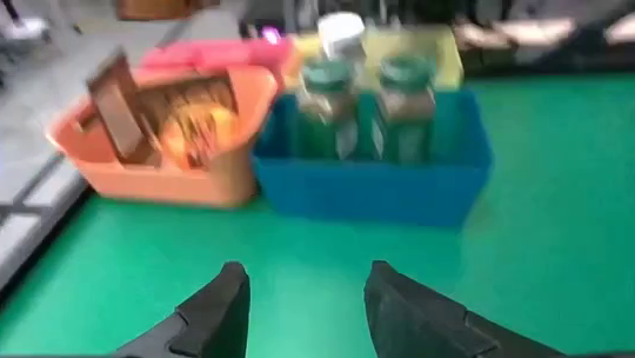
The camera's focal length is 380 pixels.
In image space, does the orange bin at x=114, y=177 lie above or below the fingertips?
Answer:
Above.
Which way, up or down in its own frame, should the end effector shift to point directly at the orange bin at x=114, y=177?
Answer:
Down.
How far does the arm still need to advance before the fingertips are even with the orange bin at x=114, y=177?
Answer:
274 millimeters.
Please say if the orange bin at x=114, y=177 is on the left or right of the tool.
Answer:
Left.
